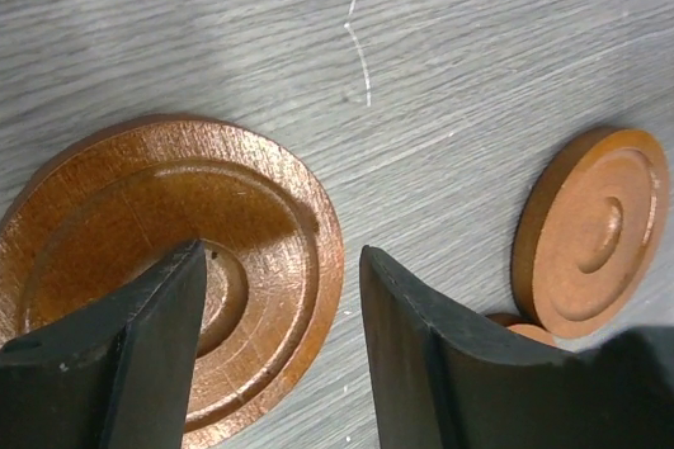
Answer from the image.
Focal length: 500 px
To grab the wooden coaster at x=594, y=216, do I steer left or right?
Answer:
right
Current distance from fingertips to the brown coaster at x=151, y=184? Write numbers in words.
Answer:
four centimetres
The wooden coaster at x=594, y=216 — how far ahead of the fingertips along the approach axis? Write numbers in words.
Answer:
six centimetres
